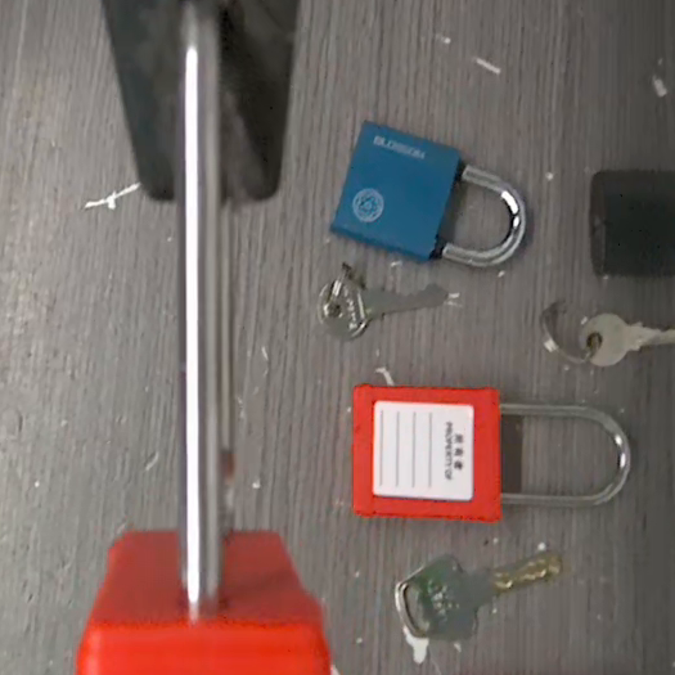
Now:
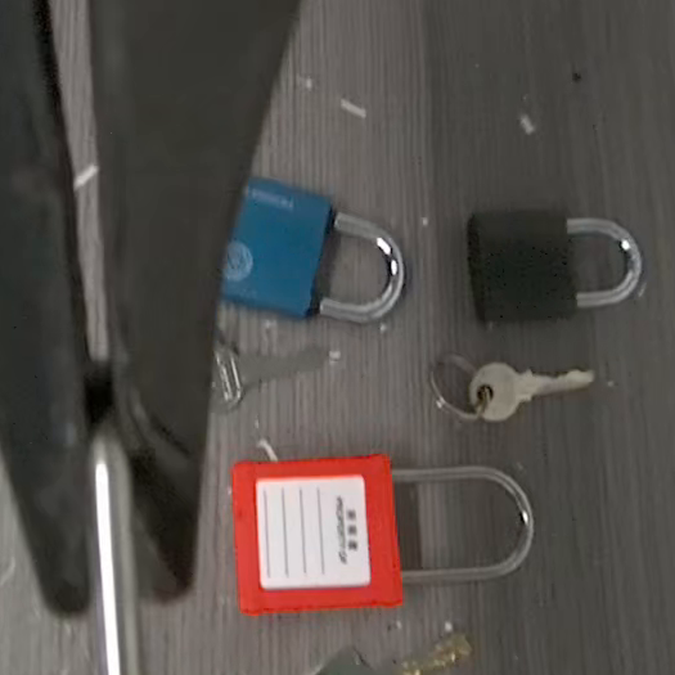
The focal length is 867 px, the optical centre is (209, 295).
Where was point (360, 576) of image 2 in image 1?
[463, 493]
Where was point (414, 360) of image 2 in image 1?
[529, 306]
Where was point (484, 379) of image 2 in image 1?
[594, 328]
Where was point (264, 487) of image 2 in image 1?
[381, 408]
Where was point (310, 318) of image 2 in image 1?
[433, 260]
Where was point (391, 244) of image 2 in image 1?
[515, 198]
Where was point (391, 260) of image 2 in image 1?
[514, 212]
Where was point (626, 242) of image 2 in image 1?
out of view
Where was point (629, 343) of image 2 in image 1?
out of view
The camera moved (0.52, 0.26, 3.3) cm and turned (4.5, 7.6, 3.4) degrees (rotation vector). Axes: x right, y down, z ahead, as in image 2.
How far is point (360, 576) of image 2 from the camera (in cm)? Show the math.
Match in image 1: (463, 493)
Lens distortion: small, but non-square pixels can throw off triangulation
Depth ≈ 23.7 cm
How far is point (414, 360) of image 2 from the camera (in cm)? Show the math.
Match in image 1: (529, 306)
Lens distortion: small
Without the rotation = (529, 306) rotated by (-4.5, -7.6, -3.4) degrees = (407, 358)
Disparity in x = 407 - 414 = -7 px, too small to triangulate
Depth ≈ 27.0 cm
